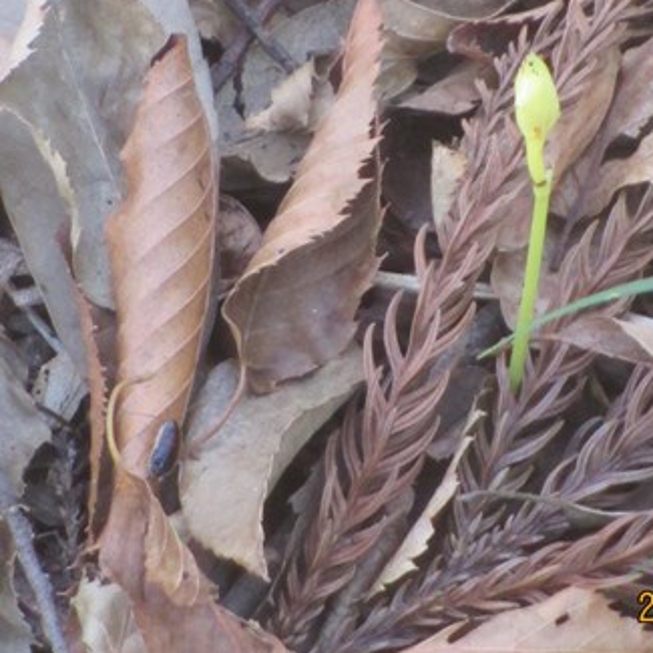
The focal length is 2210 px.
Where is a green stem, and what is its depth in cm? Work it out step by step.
Location: (531, 280)
Edges: (513, 390), (547, 169)
Size in the image = √((547 - 513)² + (390 - 169)²) = 224 px
True size ≈ 4.0 cm
Depth = focal length × true size / size in the image = 2210 × 4.0 / 224 = 39.5 cm
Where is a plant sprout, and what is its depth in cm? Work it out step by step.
Location: (541, 177)
Edges: (517, 390), (537, 57)
Size in the image = √((537 - 517)² + (390 - 57)²) = 334 px
True size ≈ 5.7 cm
Depth = focal length × true size / size in the image = 2210 × 5.7 / 334 = 37.7 cm
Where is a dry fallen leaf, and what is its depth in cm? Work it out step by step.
Location: (163, 254)
Edges: (143, 475), (179, 37)
Size in the image = √((179 - 143)² + (475 - 37)²) = 439 px
True size ≈ 8.2 cm
Depth = focal length × true size / size in the image = 2210 × 8.2 / 439 = 41.3 cm
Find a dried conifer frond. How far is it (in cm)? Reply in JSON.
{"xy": [635, 547], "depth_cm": 38.9}
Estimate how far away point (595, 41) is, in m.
0.431
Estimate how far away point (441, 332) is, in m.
0.413
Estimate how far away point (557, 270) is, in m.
0.431
